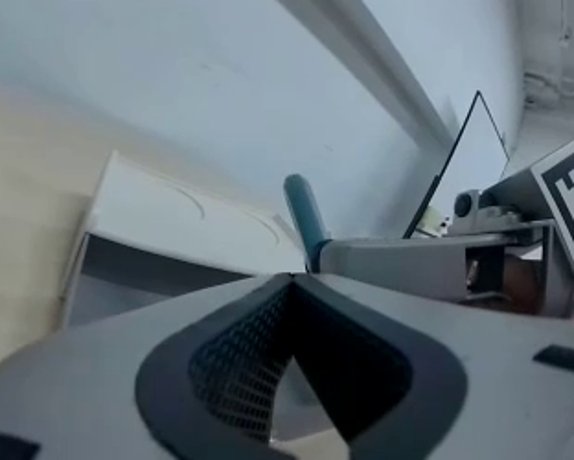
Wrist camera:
> What depth would a depth sensor at the camera report for the spot at pixel 451,131? Report lengths in cm. Answer in a sentence.
The camera is separated from the spot at pixel 451,131 by 154.6 cm.
> how far away is the spot at pixel 240,172 from the camera in this shot
Report lengths in cm. Answer in a sentence.
Looking through the camera, the spot at pixel 240,172 is about 99.6 cm away.
> What depth does the camera see the spot at pixel 240,10 at? Report lengths in cm. Answer in a sentence.
The estimated depth of the spot at pixel 240,10 from the camera is 65.5 cm.
> Guess how far the spot at pixel 330,265 is from the lens. Report lengths in cm. Answer in a sentence.
Along the camera's viewing axis, the spot at pixel 330,265 is 15.4 cm out.
> Tell me the distance from the viewpoint to the spot at pixel 453,10. Report lengths in cm. Answer in a sentence.
In camera coordinates, the spot at pixel 453,10 has a depth of 101.1 cm.
> Straight-line distance, the spot at pixel 451,131 to the spot at pixel 256,240? Report lengths in cm. Answer in a sentence.
The segment joining the spot at pixel 451,131 and the spot at pixel 256,240 has a length of 175.1 cm.
